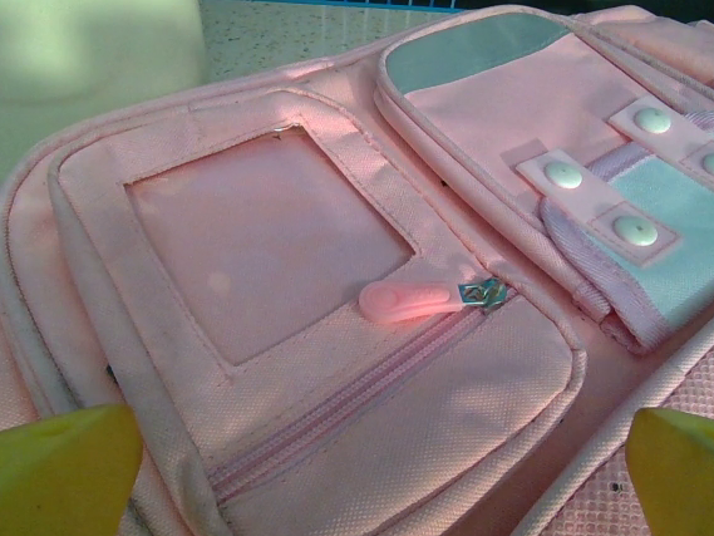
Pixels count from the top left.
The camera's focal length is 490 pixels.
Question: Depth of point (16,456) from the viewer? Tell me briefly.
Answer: The depth of point (16,456) is 73 millimetres.

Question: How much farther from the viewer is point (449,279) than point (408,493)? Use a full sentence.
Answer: The depth offset of point (449,279) relative to point (408,493) is 40 millimetres.

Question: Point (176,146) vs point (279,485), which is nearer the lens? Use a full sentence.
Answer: Between point (176,146) and point (279,485), the one closer to the camera is point (279,485).

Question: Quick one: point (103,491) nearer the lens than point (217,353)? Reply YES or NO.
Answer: YES.

